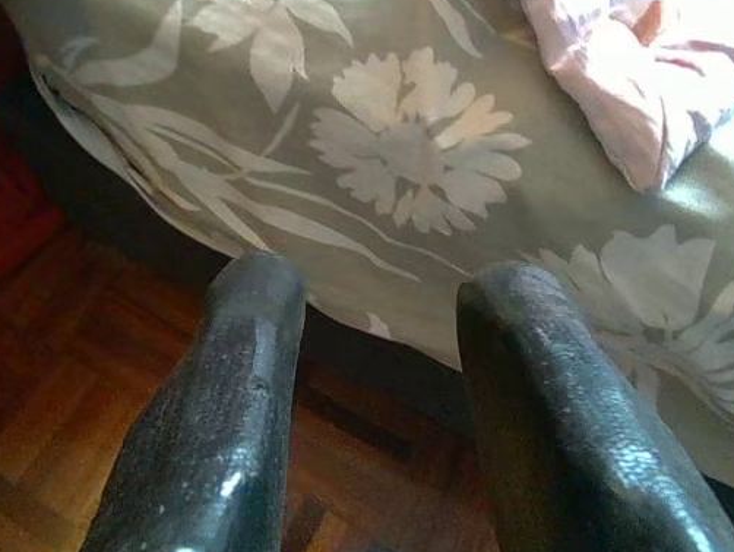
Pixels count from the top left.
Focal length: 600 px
Is the surface at (402, 495) nearer than 40 inches to the camera or not? Reply YES or NO.
Answer:
YES
How much greater is the camera distance to the surface at (415, 295) than to the surface at (367, 51) in inches? Roughly is fine. Tell me briefly.
Answer:
Looks like 3 inches.
Find the distance between the surface at (534, 182) and the camera. Answer in inches. Roughly is fine. Tell me briefly.
Answer:
The surface at (534, 182) sits about 11 inches away.
Give the depth of the surface at (649, 226) relative to the camera. Answer in inches. Roughly is fine. Tell me briefly.
Answer:
About 11 inches from the camera.
The surface at (622, 57): less than 14 inches from camera? Reply YES or NO.
Answer:
YES
Could you estimate how far the surface at (712, 51) is from the camera in inches? Roughly is fine. Tell me briefly.
Answer:
Its depth is about 10 inches.
How far is the surface at (534, 182) away from the surface at (649, 226) in inches? Roughly is fine. Tell me briefly.
Answer:
Around 2 inches.
